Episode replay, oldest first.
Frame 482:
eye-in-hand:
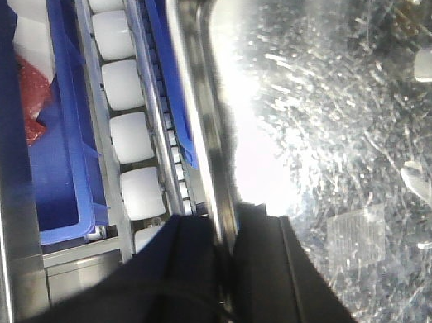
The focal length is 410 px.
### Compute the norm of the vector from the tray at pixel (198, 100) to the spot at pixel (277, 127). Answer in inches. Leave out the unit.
1.4

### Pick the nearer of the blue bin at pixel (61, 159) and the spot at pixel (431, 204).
spot at pixel (431, 204)

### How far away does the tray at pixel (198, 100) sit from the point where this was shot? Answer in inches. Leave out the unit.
5.3

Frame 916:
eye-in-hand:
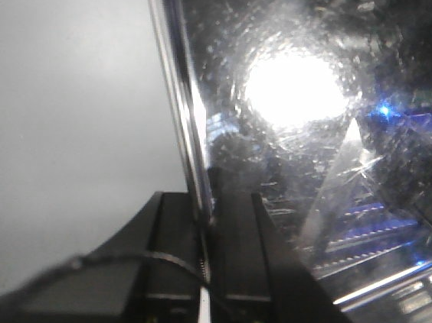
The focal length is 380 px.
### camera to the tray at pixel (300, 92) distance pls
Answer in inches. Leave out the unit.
6.1

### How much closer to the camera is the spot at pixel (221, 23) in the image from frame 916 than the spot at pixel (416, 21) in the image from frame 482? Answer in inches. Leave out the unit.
1.1

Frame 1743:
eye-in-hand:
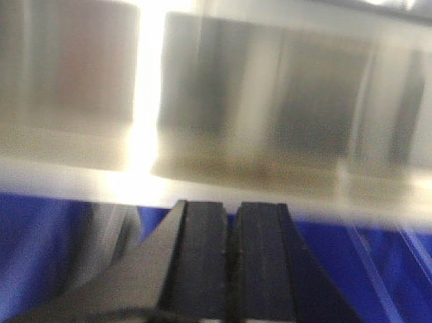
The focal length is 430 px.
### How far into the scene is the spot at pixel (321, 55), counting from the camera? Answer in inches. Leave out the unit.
8.1

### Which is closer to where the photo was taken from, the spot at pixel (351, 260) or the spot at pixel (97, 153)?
spot at pixel (97, 153)

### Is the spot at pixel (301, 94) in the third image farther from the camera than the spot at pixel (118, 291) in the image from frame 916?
yep

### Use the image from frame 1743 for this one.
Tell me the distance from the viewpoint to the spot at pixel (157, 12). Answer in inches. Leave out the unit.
7.5

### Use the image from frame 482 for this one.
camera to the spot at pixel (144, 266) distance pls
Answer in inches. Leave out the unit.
3.5

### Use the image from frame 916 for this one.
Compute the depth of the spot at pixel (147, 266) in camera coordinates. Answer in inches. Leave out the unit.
3.2

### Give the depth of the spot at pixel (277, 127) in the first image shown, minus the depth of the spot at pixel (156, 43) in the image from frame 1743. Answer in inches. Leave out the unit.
-1.8

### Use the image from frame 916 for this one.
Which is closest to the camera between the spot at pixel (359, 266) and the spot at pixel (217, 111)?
spot at pixel (217, 111)

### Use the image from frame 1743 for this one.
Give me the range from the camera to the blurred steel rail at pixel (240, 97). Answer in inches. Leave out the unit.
8.5

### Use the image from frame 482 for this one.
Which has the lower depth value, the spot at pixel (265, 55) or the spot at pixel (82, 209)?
spot at pixel (265, 55)

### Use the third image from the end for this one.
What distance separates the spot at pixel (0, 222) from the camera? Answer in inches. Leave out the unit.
8.2

